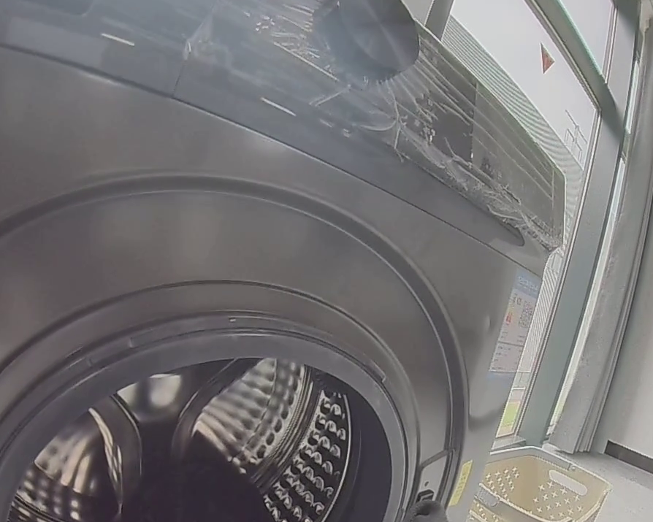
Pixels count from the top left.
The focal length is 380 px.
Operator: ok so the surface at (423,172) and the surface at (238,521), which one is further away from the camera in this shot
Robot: The surface at (238,521).
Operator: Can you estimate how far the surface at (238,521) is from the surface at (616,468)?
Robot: About 222.1 centimeters.
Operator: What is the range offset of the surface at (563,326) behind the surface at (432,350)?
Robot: About 142.6 centimeters.
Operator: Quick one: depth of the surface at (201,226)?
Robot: About 17.9 centimeters.
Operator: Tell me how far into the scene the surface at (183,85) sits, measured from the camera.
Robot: About 15.9 centimeters.
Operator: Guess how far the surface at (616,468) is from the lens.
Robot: About 150.4 centimeters.
